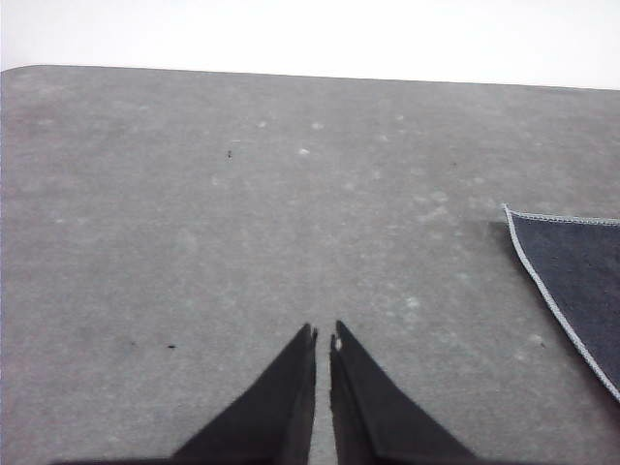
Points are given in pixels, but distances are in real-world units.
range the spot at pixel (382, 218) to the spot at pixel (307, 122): 219 millimeters.
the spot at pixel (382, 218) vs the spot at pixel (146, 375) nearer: The spot at pixel (146, 375).
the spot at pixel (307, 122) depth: 544 millimeters.
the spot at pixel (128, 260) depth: 312 millimeters.
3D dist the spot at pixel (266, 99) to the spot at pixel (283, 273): 363 millimeters.
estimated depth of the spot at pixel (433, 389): 241 millimeters.
